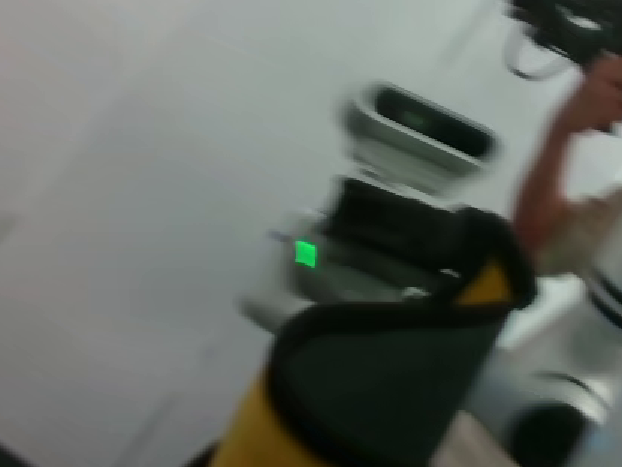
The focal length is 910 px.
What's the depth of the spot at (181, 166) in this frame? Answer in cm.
Around 128.9 cm.
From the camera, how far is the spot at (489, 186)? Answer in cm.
Around 143.9 cm.
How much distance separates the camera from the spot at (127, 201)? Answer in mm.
Around 1268 mm.
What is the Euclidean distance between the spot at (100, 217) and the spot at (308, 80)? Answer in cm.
Around 35.6 cm.
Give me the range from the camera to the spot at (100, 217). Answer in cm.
Around 125.6 cm.
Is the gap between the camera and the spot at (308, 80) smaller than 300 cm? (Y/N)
Y.
